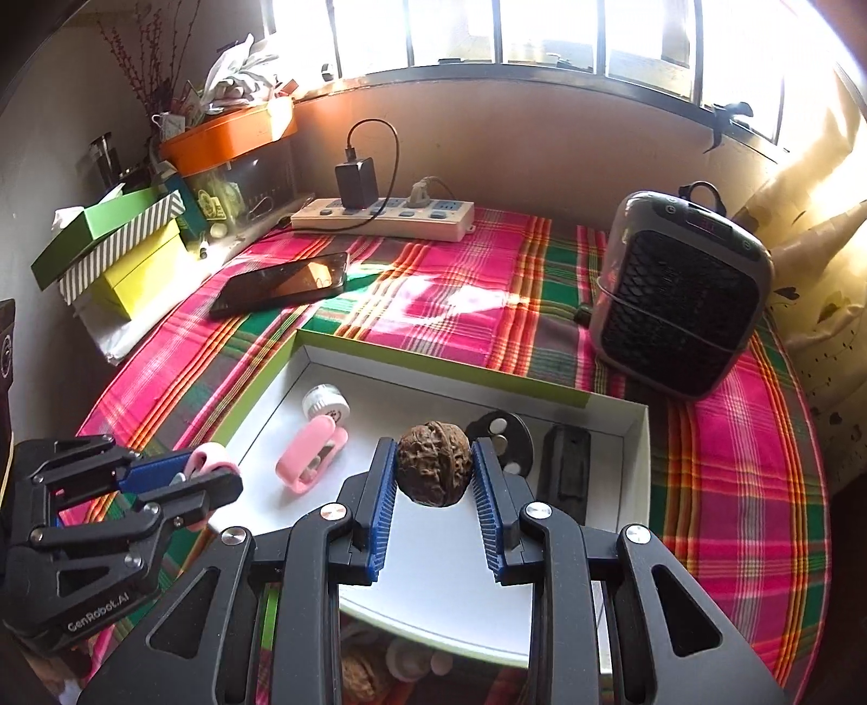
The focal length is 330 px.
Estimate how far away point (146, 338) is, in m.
0.306
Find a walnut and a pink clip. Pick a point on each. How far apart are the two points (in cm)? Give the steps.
Walnut: pixel (434, 461), depth: about 10.3 cm
Pink clip: pixel (311, 451), depth: about 17.3 cm
Difference across the image: about 7.0 cm
Depth difference = 17.3 - 10.3 = 7.0 cm
Distance = sqrt(difference across the image^2 + depth difference^2) = sqrt(7.0^2 + 7.0^2) = 9.9 cm
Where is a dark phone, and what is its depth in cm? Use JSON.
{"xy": [308, 280], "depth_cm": 31.6}
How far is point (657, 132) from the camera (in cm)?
27.4
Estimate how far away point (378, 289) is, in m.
0.309
